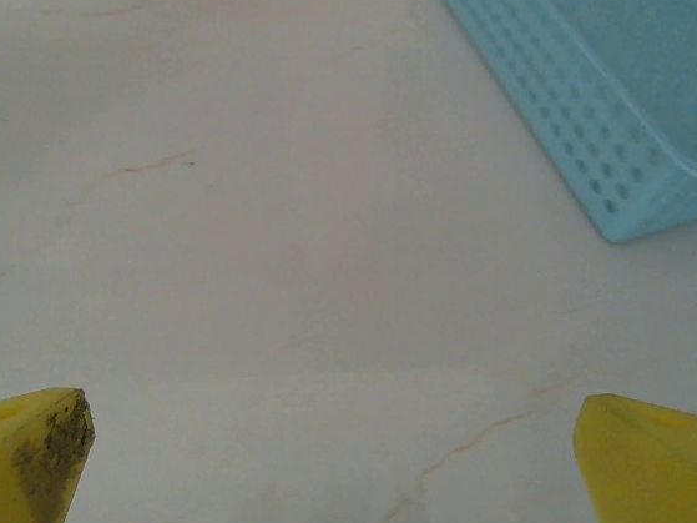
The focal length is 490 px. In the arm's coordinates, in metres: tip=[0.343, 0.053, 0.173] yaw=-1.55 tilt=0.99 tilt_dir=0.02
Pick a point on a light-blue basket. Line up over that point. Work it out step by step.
Light-blue basket: pixel (600, 35)
Where the gripper would land: (333, 479)
Gap right in the picture ~ 0.206 m
Gap up in the picture ~ 0.306 m
Picture right, in the arm's axes = (cos(yaw), sin(yaw)) = (cos(-1.55), sin(-1.55)) = (0.021, -1.000)
Picture up, in the arm's axes = (-sin(yaw), cos(yaw)) = (1.000, 0.021)
Move = gap right * picture right + gap up * picture up = 0.206 * (0.021, -1.000) + 0.306 * (1.000, 0.021) = (0.310, -0.200) m
Goal = tip + move = (0.343, 0.053) + (0.310, -0.200) = (0.653, -0.147) m
Length of the move = sqrt(0.310**2 + (-0.200)**2) = 0.369 m
Lined up before moving (within 0.02 m)? 0.369 >= 0.02, so no
